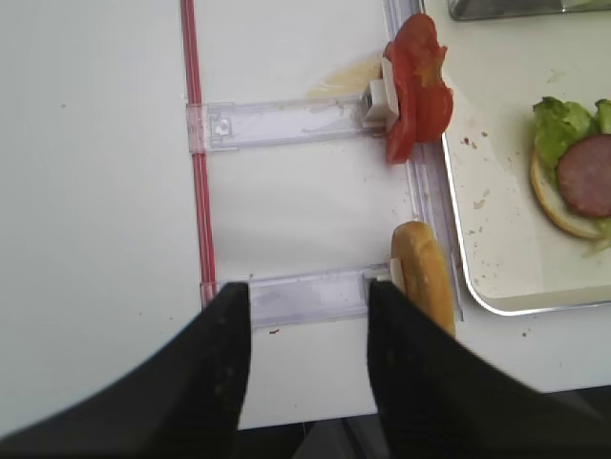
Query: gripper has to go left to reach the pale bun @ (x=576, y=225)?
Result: no
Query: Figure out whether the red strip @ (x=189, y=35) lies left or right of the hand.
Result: left
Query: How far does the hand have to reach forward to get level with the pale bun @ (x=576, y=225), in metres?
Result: 0.214 m
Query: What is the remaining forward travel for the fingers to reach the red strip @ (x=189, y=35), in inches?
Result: 11.7 in
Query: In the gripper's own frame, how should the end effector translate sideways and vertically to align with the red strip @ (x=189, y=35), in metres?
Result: 0.091 m left / 0.061 m up
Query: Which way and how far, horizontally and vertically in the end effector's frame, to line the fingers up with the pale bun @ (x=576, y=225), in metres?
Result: 0.200 m right / 0.068 m down
